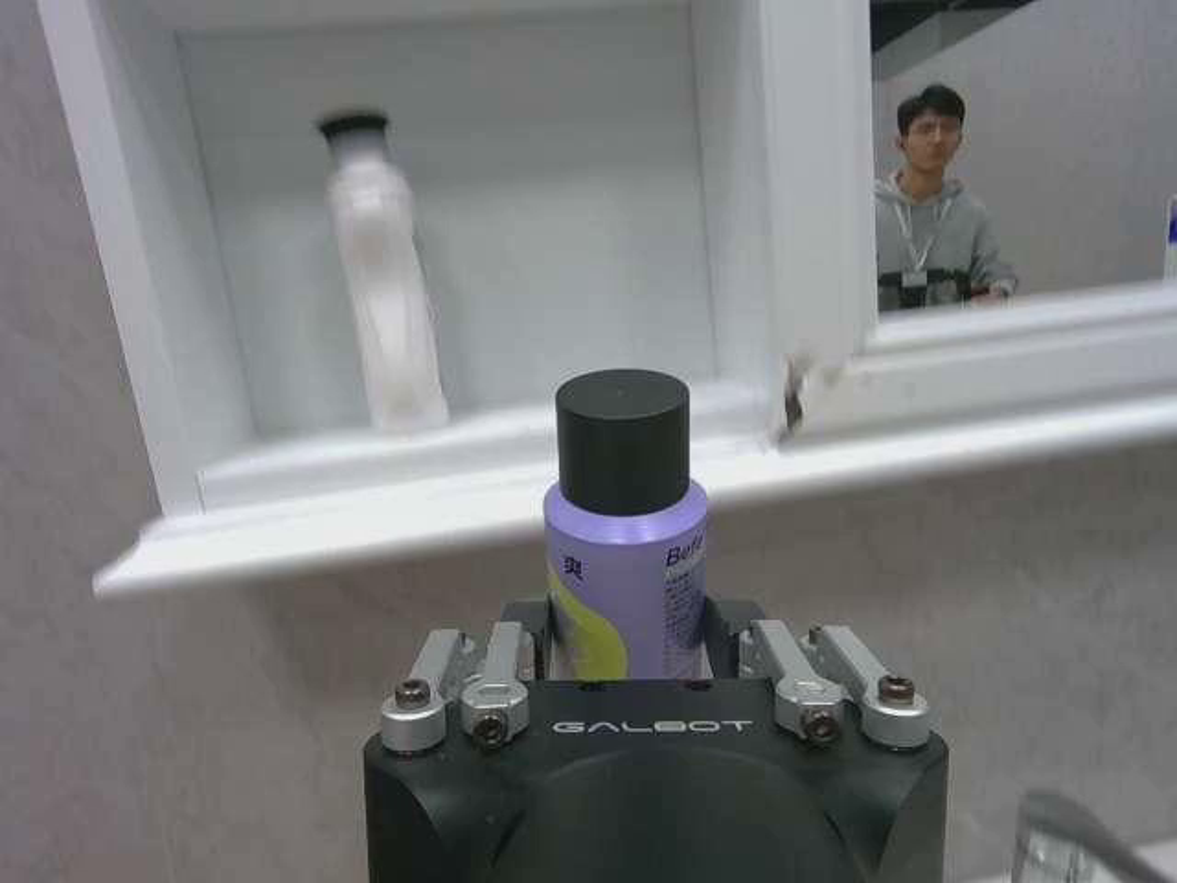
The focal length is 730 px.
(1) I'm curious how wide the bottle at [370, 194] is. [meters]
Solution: Something like 0.033 m.
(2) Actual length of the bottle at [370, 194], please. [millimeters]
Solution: Estimated 148 mm.
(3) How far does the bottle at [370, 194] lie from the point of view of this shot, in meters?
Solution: 0.331 m from the camera.
